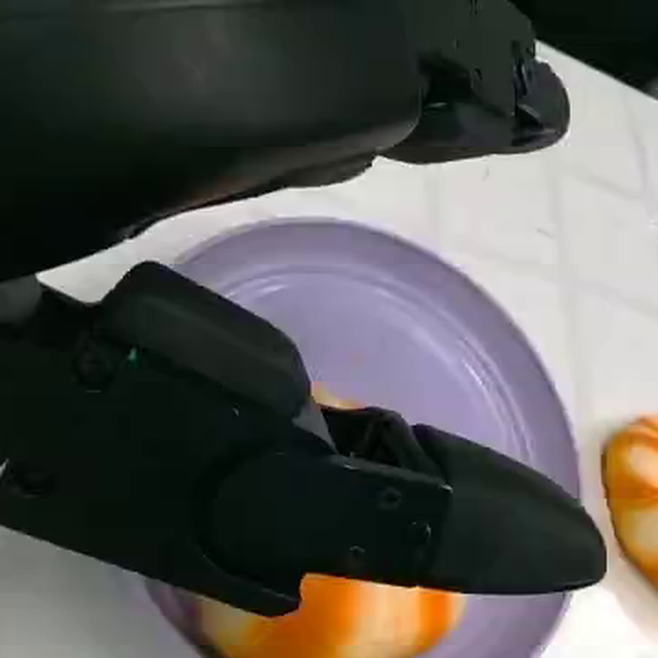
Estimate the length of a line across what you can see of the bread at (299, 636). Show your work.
Physical size ≈ 8.1 cm
Endpoints: (202, 636), (448, 636)
Size in pixels = 448 − 202 = 246 px
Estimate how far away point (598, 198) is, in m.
0.473
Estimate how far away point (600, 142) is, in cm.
50.8
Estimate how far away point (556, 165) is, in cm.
46.8
